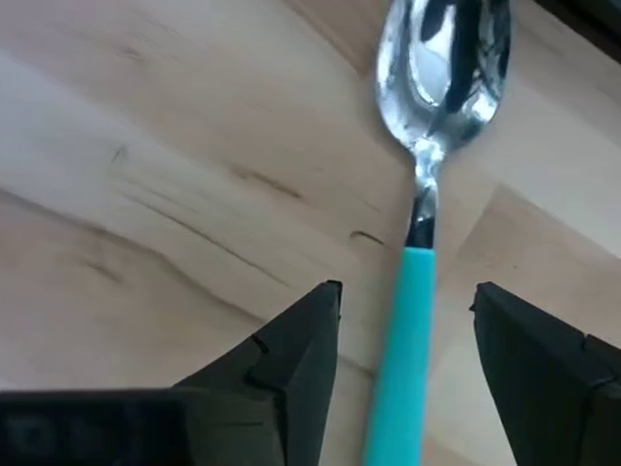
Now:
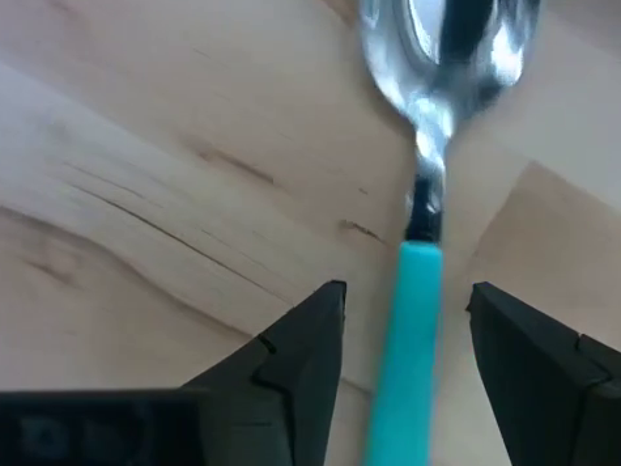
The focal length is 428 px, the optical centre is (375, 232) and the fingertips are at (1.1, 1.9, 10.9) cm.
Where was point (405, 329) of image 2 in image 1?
[404, 317]
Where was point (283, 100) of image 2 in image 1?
[307, 133]
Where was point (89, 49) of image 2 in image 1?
[152, 86]
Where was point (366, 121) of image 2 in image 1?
[374, 151]
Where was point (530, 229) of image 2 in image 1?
[500, 238]
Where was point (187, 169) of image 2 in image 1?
[228, 186]
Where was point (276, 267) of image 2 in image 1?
[297, 267]
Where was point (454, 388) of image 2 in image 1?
[443, 367]
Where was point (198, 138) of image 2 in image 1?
[237, 161]
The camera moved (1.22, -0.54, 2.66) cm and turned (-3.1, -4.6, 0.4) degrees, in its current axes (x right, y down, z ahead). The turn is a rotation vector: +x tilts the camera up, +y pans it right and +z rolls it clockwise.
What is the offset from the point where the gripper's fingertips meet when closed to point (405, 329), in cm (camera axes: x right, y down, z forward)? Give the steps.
Same point in image 1: (404, 317)
Lens distortion: small
Corrected for the turn = (404, 317) rotated by (3.1, 4.6, -0.4) degrees = (439, 293)
Shift in y = 293 - 329 = -36 px
Pixels from centre = 293 - 232 = 61 px
Depth = (focal length × move down - pixels from centre × move ahead) / shift = (428 × (-0.54) - 61 × 2.66) / (-36) = (-231.12 - 162.26) / (-36) = -393.38 / (-36) = 10.9 cm
Right of the camera = (x - centre x) × depth / focal length = (405 - 375) × 10.9 / 428 = 0.8 cm
Down from the camera = (y - centre y) × depth / focal length = (329 - 232) × 10.9 / 428 = 2.5 cm
Offset = (right, down, depth) - fingertips = (0.8, 2.5, 10.9) - (1.1, 1.9, 10.9) = (-0.3, 0.6, 0.0) cm
Between the fingers? yes
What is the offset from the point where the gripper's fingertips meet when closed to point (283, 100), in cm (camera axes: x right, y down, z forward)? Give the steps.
Same point in image 1: (307, 133)
Lens distortion: small
Corrected for the turn = (307, 133) rotated by (3.1, 4.6, -0.4) degrees = (340, 110)
Shift in x = 340 - 283 = 57 px
Pixels from centre = 340 - 375 = -35 px
Depth = (focal length × move right - pixels from centre × move ahead) / shift = (428 × 1.22 - (-35) × 2.66) / 57 = (522.16 - (-93.1)) / 57 = 615.26 / 57 = 10.8 cm
Right of the camera = (x - centre x) × depth / focal length = (283 - 375) × 10.8 / 428 = -2.3 cm
Down from the camera = (y - centre y) × depth / focal length = (100 - 232) × 10.8 / 428 = -3.3 cm
Offset = (right, down, depth) - fingertips = (-2.3, -3.3, 10.8) - (1.1, 1.9, 10.9) = (-3.4, -5.2, -0.1) cm
Between the fingers? no
